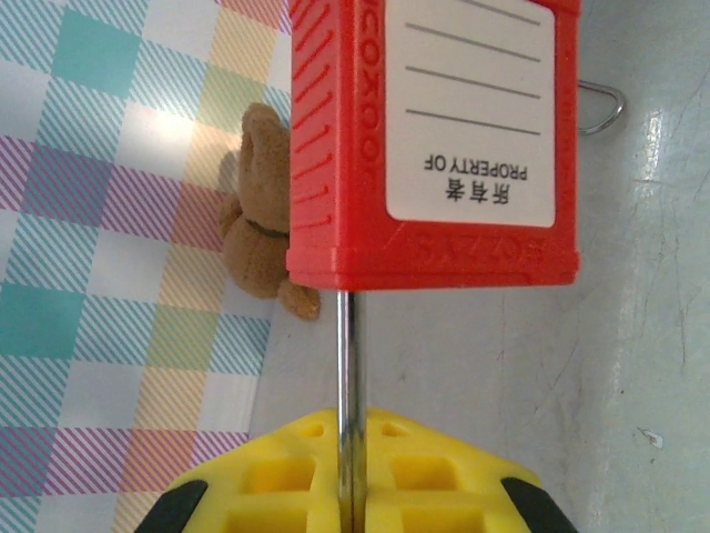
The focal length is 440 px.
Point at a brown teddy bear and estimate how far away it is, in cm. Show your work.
Position in the image: (255, 215)
Endpoints: (242, 119), (275, 297)
Apparent span = sqrt((275 - 242)**2 + (297 - 119)**2) = 181 px
Real span ~ 21.9 cm
Depth = focal length * real span / apparent span = 440 * 21.9 / 181 = 53.2 cm
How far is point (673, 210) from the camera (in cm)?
19.8
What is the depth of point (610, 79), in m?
0.238
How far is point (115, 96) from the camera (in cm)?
57.0
